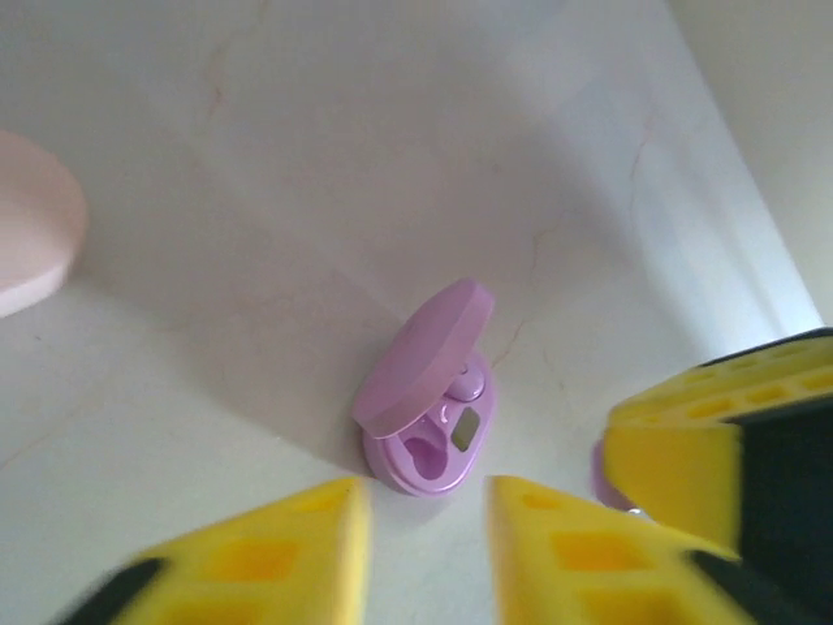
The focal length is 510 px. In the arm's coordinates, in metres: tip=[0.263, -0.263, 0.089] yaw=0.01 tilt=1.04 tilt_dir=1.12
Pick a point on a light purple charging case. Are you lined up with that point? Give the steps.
Light purple charging case: pixel (423, 406)
Spot straight below the gripper: (271, 520)
Gap right in the image ≈ 0.019 m
Gap up in the image ≈ 0.027 m
Image right, in the arm's axes = (cos(yaw), sin(yaw)) = (cos(0.01), sin(0.01)) = (1.000, 0.010)
Image up, in the arm's axes = (-sin(yaw), cos(yaw)) = (-0.010, 1.000)
Move = gap right * image right + gap up * image up = 0.019 * (1.000, 0.010) + 0.027 * (-0.010, 1.000) = (0.019, 0.027) m
Target = tip + move = (0.263, -0.263) + (0.019, 0.027) = (0.282, -0.236) m
Length of the move = sqrt(0.019^2 + 0.027^2) = 0.033 m
Lined up (within 0.02 m)? 0.033 >= 0.02, so no
